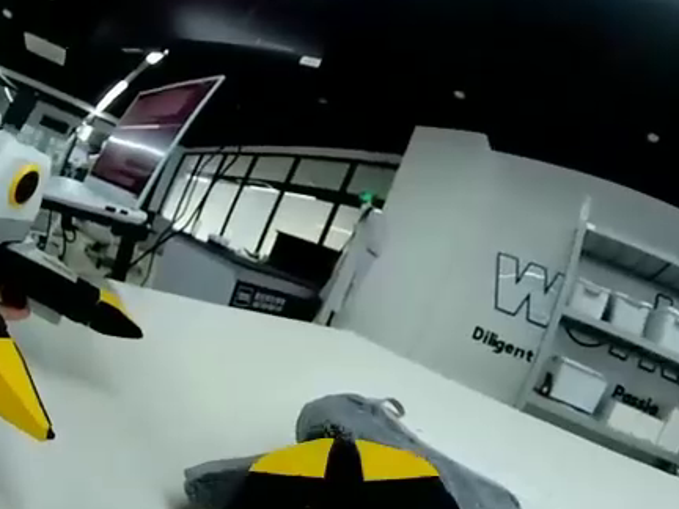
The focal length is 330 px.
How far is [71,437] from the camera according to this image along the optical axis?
13.2 cm

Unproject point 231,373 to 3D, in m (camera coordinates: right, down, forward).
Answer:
(-0.131, 0.141, 0.370)

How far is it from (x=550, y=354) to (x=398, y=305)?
1.326 metres

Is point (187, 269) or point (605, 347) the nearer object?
point (605, 347)

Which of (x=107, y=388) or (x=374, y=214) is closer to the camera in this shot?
(x=107, y=388)

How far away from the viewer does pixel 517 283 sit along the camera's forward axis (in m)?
2.385

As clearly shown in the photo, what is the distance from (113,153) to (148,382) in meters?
0.499

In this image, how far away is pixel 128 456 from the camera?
149 millimetres

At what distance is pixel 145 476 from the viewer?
5.52 inches

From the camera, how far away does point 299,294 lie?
9.031ft

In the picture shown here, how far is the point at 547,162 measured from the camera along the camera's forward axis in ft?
8.169

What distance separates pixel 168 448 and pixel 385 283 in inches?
106.26

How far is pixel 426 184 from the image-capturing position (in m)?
2.902

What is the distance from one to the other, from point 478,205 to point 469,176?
0.284m

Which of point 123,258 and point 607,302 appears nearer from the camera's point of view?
point 123,258

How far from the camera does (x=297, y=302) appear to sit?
275.9 centimetres

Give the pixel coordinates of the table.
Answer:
[32,352]

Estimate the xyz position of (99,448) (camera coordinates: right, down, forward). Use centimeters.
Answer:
(-15.1, 11.6, 14.0)
